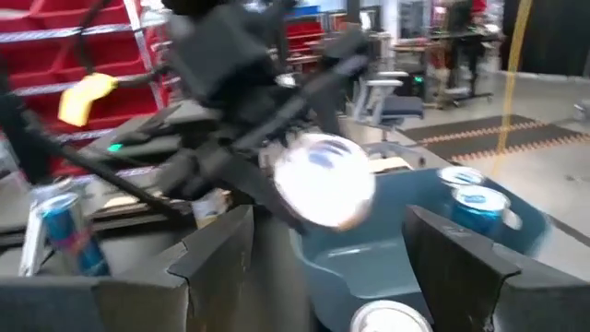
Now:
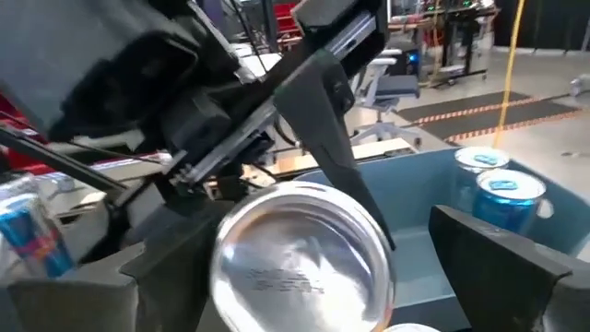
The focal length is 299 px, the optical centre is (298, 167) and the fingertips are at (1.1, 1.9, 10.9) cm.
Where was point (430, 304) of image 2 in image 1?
[405, 296]
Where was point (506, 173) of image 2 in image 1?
[479, 189]
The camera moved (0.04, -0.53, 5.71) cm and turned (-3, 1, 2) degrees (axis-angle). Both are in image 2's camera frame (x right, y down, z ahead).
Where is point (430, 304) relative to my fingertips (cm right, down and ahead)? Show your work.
Same point in image 1: (405, 296)
Lens distortion: small
With the camera's turn undone = (405, 296) rotated by (3, -1, -2) degrees = (401, 274)
Disparity in y = 274 − 304 = -30 px
Pixels from centre = 274 − 167 = 107 px
Depth = (focal length × move down − pixels from centre × move ahead) / disparity = (299 × (-0.53) − 107 × 5.71) / (-30) = (-158.47 − 610.97) / (-30) = -769.44 / (-30) = 25.6 cm
Right of the camera ≈ 11.5 cm
Down from the camera ≈ 11.9 cm
Offset = (right, down, depth) − fingertips = (11.5, 11.9, 25.6) − (1.1, 1.9, 10.9) = (10.4, 10.0, 14.7) cm
Between the fingers? no
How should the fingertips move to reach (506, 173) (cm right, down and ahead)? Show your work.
Same point in image 1: (479, 189)
Lens distortion: small
With the camera's turn undone = (479, 189) rotated by (3, -1, -2) degrees = (472, 167)
Disparity in x = 472 − 506 = -34 px
Pixels from centre = 472 − 298 = 174 px
Depth = (focal length × move right − pixels from centre × move ahead) / disparity = (299 × 0.04 − 174 × 5.71) / (-34) = (11.96 − 993.54) / (-34) = -981.58 / (-34) = 28.9 cm
Right of the camera ≈ 20.4 cm
Down from the camera ≈ 0.6 cm
Offset = (right, down, depth) − fingertips = (20.4, 0.6, 28.9) − (1.1, 1.9, 10.9) = (19.3, -1.3, 18.0) cm
Between the fingers? no
